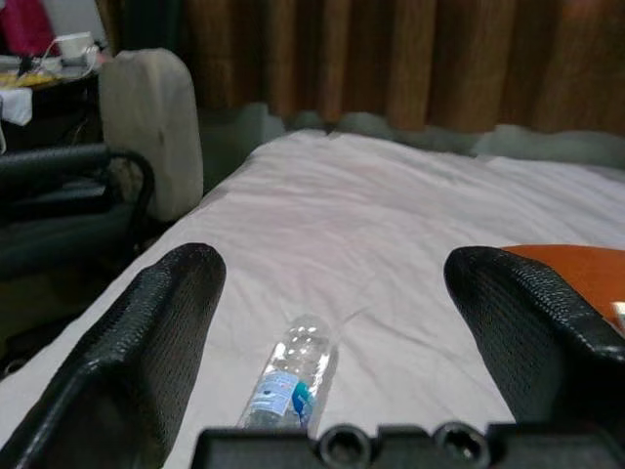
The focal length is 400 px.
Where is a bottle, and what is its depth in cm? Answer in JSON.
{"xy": [289, 396], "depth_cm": 34.1}
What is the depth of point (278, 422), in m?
0.33
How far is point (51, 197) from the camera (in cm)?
87.9
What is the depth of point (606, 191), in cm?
82.8
